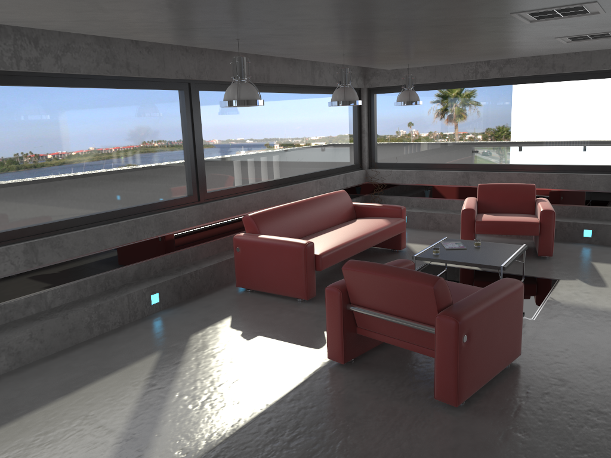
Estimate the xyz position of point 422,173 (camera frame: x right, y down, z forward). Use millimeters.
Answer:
(2061, -975, 9351)

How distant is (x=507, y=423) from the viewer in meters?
3.37

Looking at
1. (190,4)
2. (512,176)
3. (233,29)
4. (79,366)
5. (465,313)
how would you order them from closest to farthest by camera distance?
(190,4) → (465,313) → (233,29) → (79,366) → (512,176)

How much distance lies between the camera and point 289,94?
8.04m

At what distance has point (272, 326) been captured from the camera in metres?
5.11

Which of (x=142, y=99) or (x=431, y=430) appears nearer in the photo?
(x=431, y=430)

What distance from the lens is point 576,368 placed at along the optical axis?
4032mm

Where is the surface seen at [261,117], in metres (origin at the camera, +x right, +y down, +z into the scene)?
(-0.63, -1.59, 7.53)

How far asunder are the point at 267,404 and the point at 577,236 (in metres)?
6.00

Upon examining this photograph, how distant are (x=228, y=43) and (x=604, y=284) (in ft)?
15.7

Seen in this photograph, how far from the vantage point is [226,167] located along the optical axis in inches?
277

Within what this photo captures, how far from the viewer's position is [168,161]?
6.20 metres

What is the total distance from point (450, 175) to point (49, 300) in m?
6.57

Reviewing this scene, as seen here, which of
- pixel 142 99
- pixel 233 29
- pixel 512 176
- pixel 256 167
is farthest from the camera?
pixel 512 176

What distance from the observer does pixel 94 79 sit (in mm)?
5270

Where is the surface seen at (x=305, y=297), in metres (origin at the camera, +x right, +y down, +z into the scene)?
(0.00, 0.73, 5.68)

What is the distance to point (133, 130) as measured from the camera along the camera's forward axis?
18.9ft

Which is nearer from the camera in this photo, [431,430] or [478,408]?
[431,430]

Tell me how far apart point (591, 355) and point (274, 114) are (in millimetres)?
5231

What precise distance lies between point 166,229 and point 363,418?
3.48 metres

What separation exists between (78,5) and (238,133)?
13.6ft

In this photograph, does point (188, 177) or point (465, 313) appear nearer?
point (465, 313)

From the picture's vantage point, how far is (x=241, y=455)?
3150 millimetres
